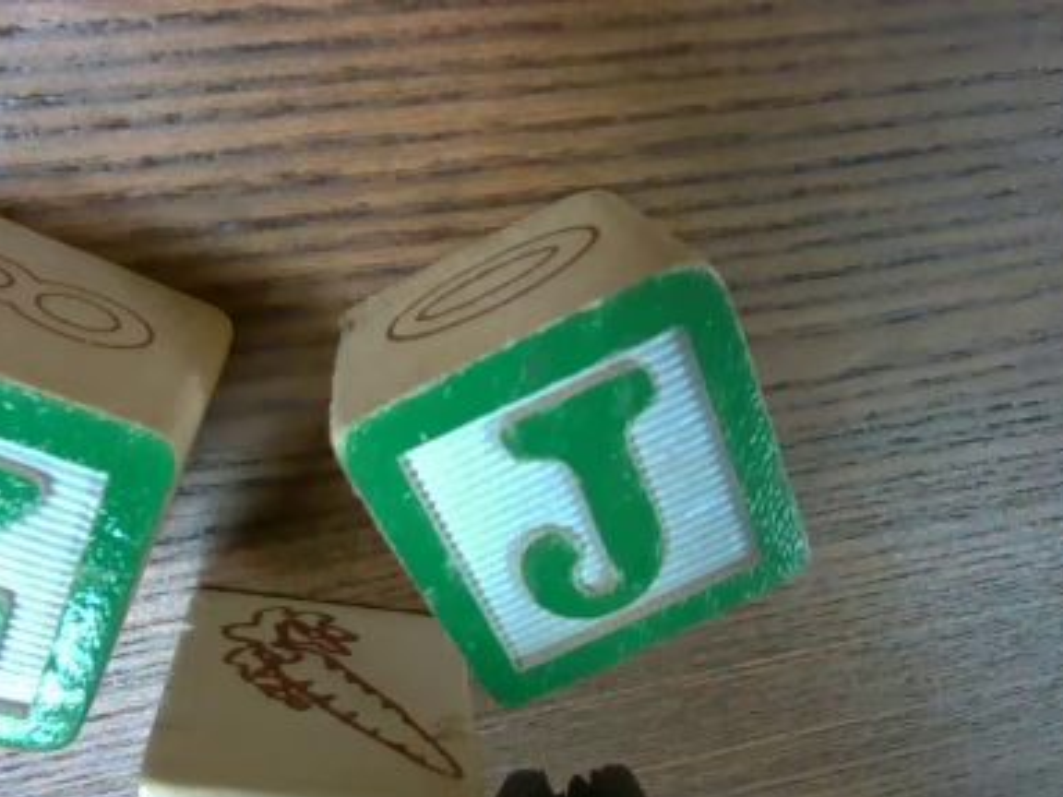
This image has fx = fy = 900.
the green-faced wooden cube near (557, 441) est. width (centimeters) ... 3
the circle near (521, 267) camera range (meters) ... 0.08
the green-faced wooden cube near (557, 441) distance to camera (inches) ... 3
